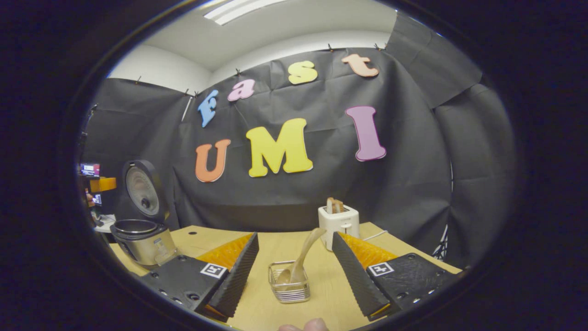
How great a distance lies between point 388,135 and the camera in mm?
583

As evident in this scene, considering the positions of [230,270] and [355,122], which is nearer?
[230,270]

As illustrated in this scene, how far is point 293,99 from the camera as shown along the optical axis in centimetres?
74.8

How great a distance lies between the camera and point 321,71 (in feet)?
2.29

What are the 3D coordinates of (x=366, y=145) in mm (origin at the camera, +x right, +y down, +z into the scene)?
(337, -174, 614)

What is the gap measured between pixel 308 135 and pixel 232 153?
18.38 inches

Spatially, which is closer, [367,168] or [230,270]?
[230,270]

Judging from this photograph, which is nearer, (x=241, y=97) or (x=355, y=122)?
(x=355, y=122)

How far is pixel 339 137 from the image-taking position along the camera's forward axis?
653mm

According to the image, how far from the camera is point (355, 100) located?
0.63m

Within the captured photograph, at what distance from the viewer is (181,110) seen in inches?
41.15

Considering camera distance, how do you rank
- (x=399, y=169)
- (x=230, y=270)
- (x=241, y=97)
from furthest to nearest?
(x=241, y=97) > (x=399, y=169) > (x=230, y=270)

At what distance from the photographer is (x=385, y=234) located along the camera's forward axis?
49.1cm

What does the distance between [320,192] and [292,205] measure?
15.2 cm

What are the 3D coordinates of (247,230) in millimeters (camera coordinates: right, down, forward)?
(-254, 334, 788)

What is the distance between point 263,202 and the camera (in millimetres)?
754

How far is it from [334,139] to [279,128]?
0.29 meters

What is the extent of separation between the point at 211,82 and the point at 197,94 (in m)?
0.76

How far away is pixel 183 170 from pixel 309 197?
1004 mm

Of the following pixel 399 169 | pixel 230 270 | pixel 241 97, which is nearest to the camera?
pixel 230 270

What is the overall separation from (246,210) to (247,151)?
0.37m

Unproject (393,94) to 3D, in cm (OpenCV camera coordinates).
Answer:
(53.7, -50.8, 54.8)

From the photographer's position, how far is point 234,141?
0.85 metres
